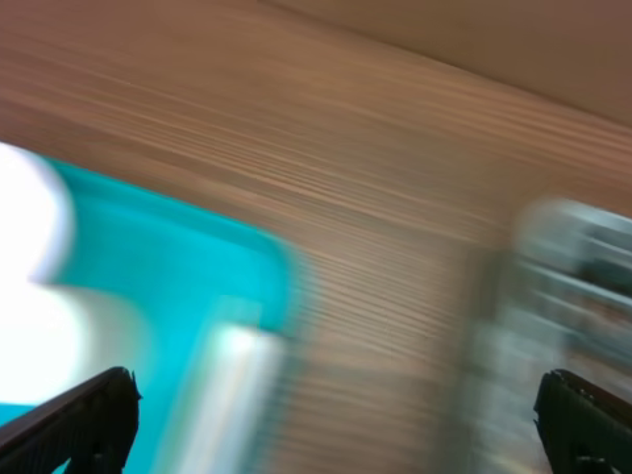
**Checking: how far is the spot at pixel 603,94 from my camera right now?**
Looks like 33.5cm.

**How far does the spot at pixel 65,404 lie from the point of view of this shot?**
Roughly 7.5cm.

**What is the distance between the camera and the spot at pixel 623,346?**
Estimated at 29.4cm.

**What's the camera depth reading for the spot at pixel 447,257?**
31.9cm from the camera.

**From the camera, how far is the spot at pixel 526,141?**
Its depth is about 34.8cm.

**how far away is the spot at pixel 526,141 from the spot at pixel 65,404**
36.7cm or so.

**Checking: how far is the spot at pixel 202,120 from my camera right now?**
I'd estimate 34.5cm.

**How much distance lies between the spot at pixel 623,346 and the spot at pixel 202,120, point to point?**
36.0cm

